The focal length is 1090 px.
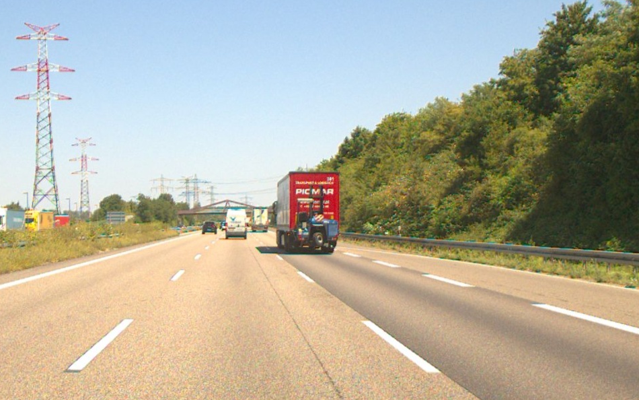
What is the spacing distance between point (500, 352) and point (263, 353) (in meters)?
2.82

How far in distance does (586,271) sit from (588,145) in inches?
551

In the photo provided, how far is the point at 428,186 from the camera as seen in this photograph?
234ft

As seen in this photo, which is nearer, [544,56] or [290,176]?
[290,176]

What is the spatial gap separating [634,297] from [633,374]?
11.7 m

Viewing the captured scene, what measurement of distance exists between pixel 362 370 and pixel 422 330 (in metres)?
4.28

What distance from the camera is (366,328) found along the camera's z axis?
51.8 ft

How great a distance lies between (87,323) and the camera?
53.1 ft

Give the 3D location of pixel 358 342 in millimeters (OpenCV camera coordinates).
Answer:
(498, 1750, 14059)

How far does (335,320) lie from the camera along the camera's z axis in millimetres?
17163

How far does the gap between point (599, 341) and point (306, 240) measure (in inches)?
1591

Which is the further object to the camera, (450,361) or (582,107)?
(582,107)

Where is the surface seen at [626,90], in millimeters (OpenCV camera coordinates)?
(11363, -3869, 41047)

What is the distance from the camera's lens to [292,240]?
5455 centimetres

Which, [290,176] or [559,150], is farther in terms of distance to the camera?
[290,176]

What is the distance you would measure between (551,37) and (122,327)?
2188 inches

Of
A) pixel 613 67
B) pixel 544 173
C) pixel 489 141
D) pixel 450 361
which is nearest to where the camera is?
pixel 450 361

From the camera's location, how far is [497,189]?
57.0 metres

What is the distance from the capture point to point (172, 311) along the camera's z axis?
61.4 ft

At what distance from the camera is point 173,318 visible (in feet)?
56.8

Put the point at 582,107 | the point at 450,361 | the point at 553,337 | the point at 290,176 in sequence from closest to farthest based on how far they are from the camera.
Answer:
1. the point at 450,361
2. the point at 553,337
3. the point at 582,107
4. the point at 290,176

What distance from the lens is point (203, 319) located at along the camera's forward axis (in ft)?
56.6

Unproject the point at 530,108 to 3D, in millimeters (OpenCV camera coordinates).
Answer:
(12811, -5297, 67113)
